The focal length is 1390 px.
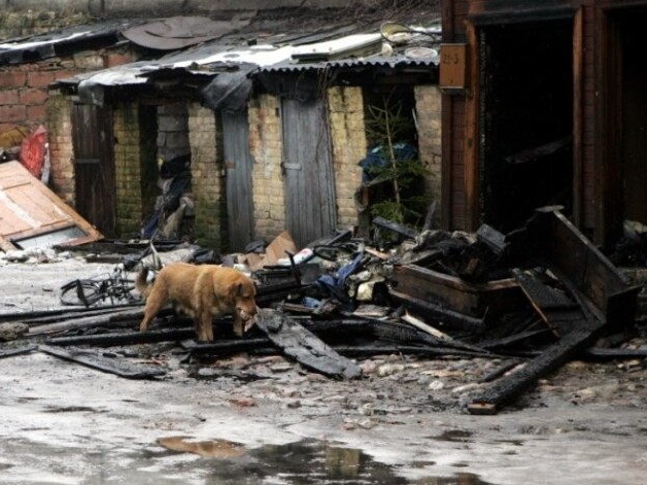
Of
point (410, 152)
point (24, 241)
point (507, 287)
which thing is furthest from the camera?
point (24, 241)

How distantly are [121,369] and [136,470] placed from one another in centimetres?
371

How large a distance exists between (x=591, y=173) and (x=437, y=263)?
2036 millimetres

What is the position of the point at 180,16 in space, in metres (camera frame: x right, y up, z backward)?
(-2.47, 3.90, -24.13)

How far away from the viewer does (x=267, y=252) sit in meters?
19.0

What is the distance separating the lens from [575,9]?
13.7m

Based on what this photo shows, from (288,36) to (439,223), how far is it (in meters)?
5.92

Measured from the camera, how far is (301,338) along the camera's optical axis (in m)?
12.1

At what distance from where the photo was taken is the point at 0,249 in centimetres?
2124

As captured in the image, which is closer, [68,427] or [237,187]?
[68,427]

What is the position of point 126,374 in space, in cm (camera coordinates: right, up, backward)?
(-161, -108, -1140)

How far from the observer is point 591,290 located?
484 inches

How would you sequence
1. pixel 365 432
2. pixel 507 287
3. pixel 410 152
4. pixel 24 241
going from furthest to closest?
pixel 24 241 > pixel 410 152 > pixel 507 287 > pixel 365 432

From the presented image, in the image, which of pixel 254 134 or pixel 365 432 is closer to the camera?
pixel 365 432

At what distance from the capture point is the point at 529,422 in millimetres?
9373

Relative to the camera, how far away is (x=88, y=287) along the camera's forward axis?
15.6 m

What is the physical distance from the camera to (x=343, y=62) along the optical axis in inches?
699

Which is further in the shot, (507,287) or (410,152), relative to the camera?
(410,152)

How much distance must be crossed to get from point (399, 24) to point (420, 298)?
266 inches

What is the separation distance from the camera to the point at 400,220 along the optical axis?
17311 millimetres

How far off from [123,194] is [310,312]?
33.3ft

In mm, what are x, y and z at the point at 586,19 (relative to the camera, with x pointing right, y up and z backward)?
(2577, 2189, -13652)

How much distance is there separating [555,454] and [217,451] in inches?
79.8
